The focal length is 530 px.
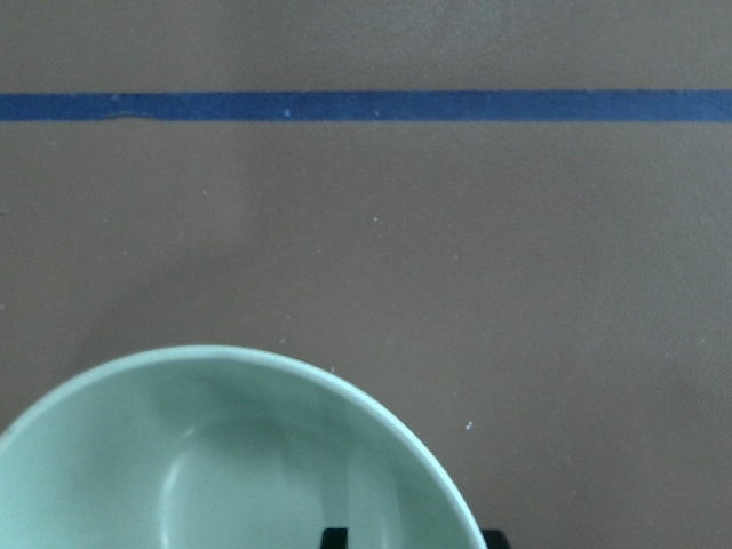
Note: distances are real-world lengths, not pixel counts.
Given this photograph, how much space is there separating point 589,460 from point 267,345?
11.1cm

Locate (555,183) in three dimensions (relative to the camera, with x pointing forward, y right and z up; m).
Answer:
(0.170, 0.060, 0.029)

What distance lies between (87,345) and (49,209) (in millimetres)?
49

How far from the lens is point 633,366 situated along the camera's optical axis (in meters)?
0.168

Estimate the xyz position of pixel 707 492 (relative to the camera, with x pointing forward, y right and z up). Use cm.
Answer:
(16.6, 10.7, -6.9)

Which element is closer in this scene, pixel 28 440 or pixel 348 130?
pixel 28 440

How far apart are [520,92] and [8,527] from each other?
0.648 ft

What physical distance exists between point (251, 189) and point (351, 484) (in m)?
0.102

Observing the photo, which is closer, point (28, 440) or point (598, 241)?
point (28, 440)

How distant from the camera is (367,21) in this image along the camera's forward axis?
6.87 inches

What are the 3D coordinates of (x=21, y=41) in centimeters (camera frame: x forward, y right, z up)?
(18.4, -12.2, 8.1)

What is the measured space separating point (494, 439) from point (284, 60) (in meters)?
0.143

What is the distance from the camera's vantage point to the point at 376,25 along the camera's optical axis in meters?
0.174

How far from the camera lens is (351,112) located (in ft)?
0.574

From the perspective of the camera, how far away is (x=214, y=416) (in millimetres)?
167

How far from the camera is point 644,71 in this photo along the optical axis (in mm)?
167

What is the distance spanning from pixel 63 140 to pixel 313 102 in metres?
0.089

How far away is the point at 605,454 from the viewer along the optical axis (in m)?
0.168

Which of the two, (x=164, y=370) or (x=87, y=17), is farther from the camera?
(x=87, y=17)

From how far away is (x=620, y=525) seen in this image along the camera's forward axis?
16.8cm

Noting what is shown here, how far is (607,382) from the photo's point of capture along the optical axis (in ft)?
0.552
